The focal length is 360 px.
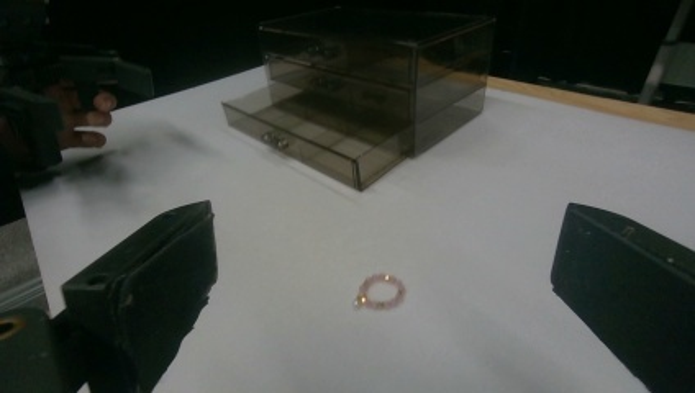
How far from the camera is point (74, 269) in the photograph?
25.8cm

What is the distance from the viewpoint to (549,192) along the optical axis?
0.940ft

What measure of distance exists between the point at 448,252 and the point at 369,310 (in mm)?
70

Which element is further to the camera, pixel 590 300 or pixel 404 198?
pixel 404 198

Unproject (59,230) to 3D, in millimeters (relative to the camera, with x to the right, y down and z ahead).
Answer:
(-242, 29, 298)

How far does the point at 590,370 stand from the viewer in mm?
172

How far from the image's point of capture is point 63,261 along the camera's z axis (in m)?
0.267

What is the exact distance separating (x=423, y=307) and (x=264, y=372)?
95 mm

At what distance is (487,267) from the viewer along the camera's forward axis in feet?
0.754

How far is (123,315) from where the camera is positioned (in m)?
0.057

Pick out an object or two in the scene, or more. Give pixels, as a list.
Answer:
- smoky clear drawer box [369,81]
- small pink beaded ring [381,290]

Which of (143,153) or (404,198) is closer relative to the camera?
(404,198)

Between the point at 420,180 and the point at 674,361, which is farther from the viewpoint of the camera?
the point at 420,180

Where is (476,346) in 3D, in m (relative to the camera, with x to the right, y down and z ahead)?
(0.068, 0.080, 0.187)

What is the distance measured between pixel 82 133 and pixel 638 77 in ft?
6.389

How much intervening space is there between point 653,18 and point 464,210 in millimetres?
1689

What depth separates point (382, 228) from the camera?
0.269 meters

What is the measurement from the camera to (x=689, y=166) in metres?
0.297
